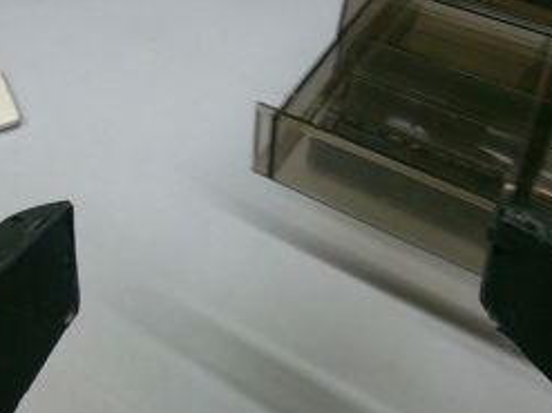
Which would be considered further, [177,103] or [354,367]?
[177,103]

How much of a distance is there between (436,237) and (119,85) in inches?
8.49

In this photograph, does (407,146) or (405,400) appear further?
(407,146)

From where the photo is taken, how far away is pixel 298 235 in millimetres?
228

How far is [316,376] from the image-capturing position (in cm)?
18.7

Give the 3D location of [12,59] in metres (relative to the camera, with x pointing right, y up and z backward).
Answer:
(-0.167, 0.093, -0.291)

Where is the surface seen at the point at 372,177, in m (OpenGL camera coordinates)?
(0.027, 0.008, -0.138)

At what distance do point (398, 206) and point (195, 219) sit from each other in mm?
112

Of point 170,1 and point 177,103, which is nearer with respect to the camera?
point 177,103

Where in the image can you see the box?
(488, 114)

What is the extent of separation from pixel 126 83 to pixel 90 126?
4.2cm

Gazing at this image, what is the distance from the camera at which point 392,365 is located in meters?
0.194

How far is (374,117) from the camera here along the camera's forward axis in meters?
0.217

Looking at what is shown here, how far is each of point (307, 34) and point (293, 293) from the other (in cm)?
20.8

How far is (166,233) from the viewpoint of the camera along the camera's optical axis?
0.720ft

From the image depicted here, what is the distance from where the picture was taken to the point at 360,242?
230mm

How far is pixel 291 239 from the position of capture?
0.741ft

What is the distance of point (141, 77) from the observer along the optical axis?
0.292 meters
